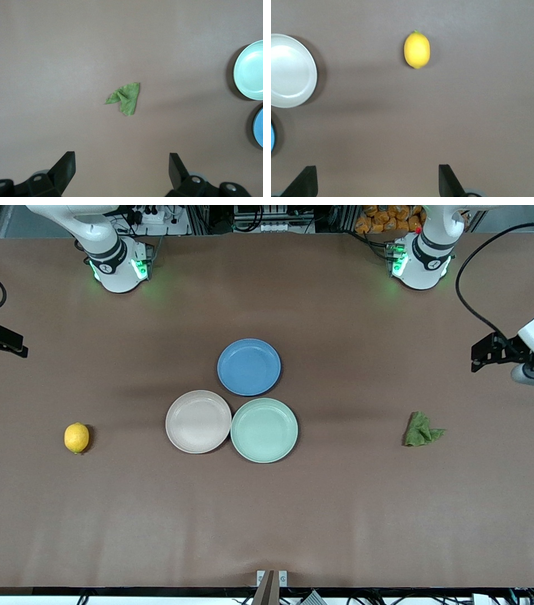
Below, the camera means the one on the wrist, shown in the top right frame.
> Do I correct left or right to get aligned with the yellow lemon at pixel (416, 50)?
Right
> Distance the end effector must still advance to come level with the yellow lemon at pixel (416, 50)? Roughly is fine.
0.35 m
